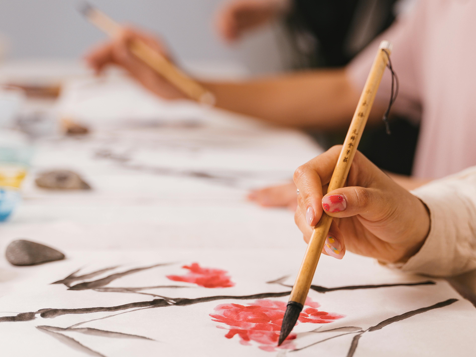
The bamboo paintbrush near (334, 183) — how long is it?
9.4 inches

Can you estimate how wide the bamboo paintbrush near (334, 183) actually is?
0.4 inches

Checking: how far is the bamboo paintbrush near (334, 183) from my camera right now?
24.8 inches

